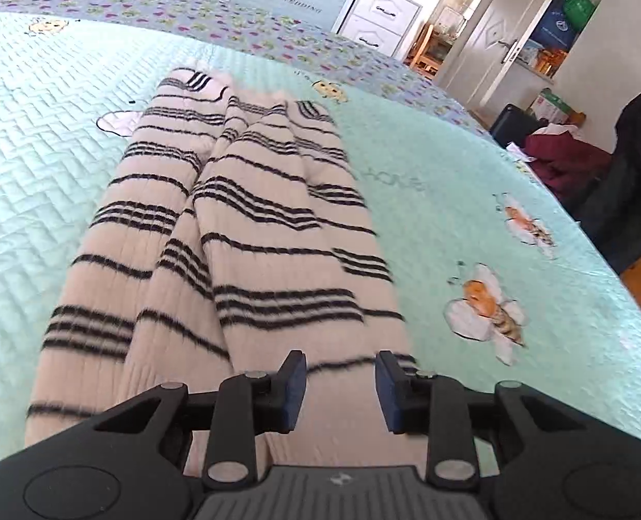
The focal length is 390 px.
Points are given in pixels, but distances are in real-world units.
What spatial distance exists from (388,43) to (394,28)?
0.113m

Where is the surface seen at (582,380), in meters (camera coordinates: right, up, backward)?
(0.295, -0.136, -0.345)

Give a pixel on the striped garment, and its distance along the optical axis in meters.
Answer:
(244, 247), 0.242 meters

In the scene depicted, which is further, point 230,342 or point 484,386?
point 484,386

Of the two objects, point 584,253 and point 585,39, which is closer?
point 584,253

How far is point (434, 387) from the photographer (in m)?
0.092

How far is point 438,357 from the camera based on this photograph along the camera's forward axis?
286 mm

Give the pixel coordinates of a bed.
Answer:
[12, 133]

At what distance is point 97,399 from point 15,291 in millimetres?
101

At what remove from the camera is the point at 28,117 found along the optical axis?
0.964 ft

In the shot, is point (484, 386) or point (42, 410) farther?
point (484, 386)

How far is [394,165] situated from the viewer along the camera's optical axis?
0.544 m

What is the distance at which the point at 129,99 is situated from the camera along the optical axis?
39.4 cm

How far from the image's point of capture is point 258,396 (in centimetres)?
9.4

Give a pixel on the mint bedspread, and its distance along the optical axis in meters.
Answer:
(502,175), 0.787 meters

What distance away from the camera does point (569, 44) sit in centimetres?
193.7

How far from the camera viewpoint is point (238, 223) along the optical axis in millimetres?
252

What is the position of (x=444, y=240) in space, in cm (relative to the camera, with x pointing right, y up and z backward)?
(14.5, 2.4, -43.4)

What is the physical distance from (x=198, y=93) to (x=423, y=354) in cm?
39.2

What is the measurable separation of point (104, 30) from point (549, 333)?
0.868 meters
